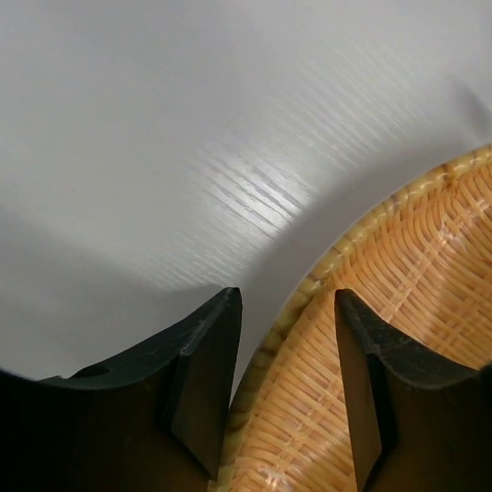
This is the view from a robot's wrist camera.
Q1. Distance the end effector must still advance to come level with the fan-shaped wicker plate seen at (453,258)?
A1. About 0.8 in.

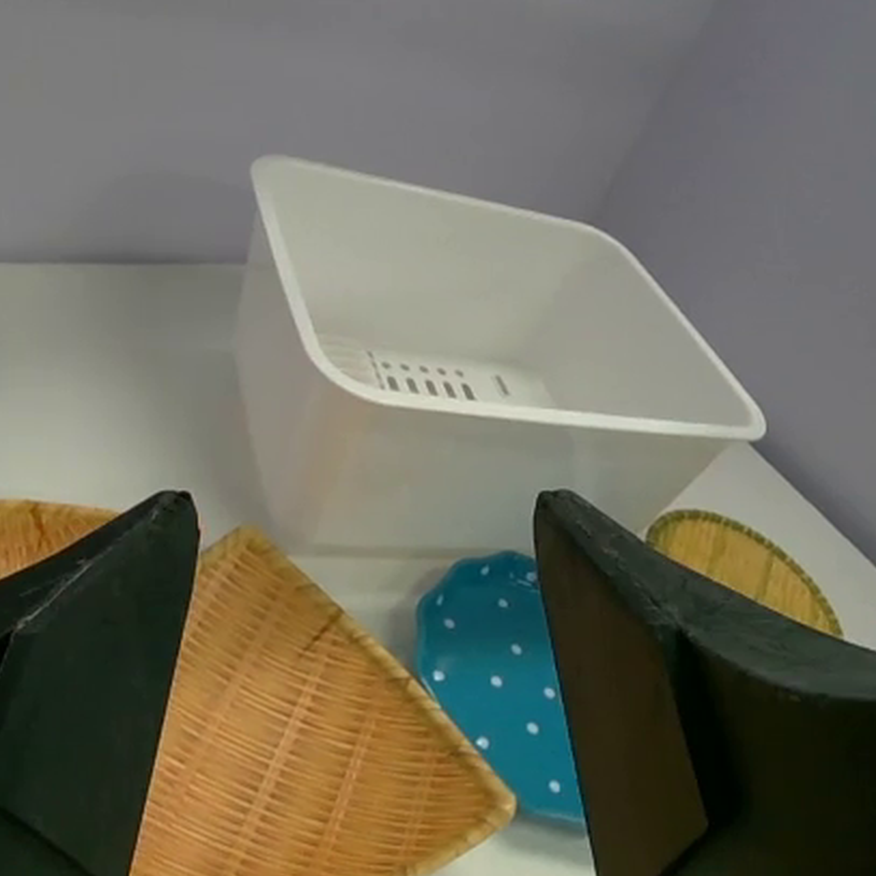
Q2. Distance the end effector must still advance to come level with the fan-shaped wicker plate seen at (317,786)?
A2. About 1.7 in.

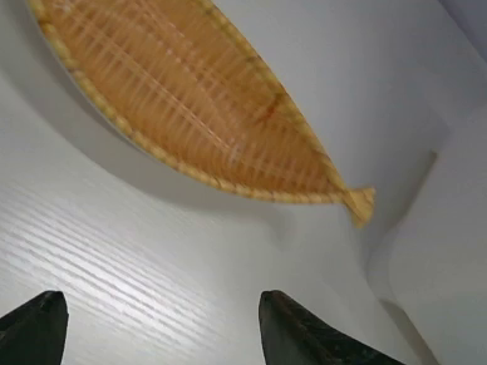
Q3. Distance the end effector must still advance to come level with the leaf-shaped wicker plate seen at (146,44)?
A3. About 7.3 in.

